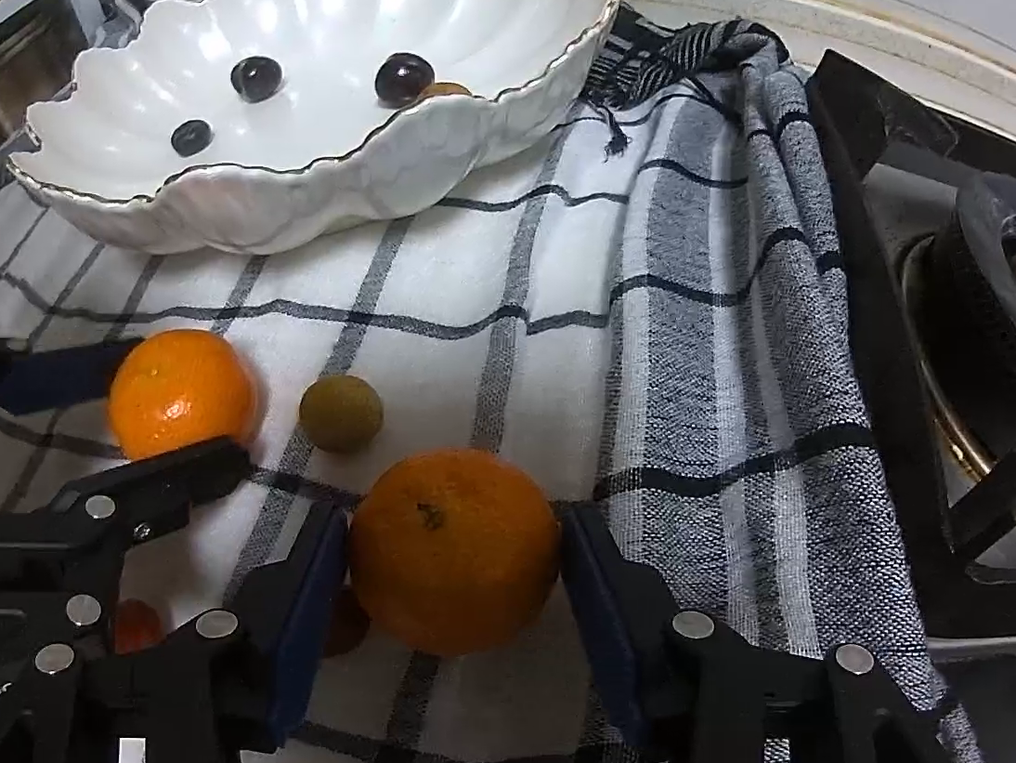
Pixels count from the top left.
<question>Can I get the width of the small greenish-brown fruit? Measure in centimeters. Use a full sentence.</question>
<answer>To grasp the small greenish-brown fruit, the gripper must open about 2.4cm.</answer>
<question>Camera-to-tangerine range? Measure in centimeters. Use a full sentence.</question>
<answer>The depth at the tangerine is 14.1cm.</answer>
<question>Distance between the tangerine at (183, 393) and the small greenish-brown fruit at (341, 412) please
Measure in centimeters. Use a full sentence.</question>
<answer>The real-world distance between the tangerine and the small greenish-brown fruit is approximately 4.4cm.</answer>
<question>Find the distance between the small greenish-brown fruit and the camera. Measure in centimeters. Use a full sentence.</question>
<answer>The small greenish-brown fruit is at a depth of 15.1cm.</answer>
